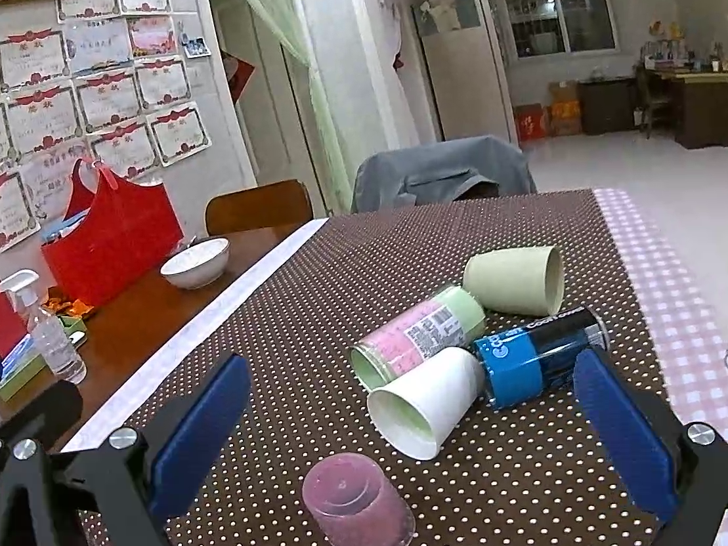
**Question:** Which way would a fan aimed from the pale green cup at pixel (x=520, y=281) at the pink translucent cup at pixel (x=360, y=512) push the air, left or right as seen by the camera?
**Answer:** left

**Question:** Does the pale green cup at pixel (x=520, y=281) fail to be farther from the lens than the pink translucent cup at pixel (x=360, y=512)?
**Answer:** no

**Question:** If the pink translucent cup at pixel (x=360, y=512) were picked up and set down right beside the pale green cup at pixel (x=520, y=281), would it have moved mostly away from the camera or toward the camera?
**Answer:** away from the camera

**Question:** In a NumPy image array indexed as img[row, col] with row 0 at the top, is the row index of the pink translucent cup at pixel (x=360, y=512) smaller than that of the white cup at pixel (x=422, y=405)?
**Answer:** no

**Question:** If a cloth were dragged sideways across the view toward the left, which would be the final one it met, the pink translucent cup at pixel (x=360, y=512) or the pale green cup at pixel (x=520, y=281)?
**Answer:** the pink translucent cup

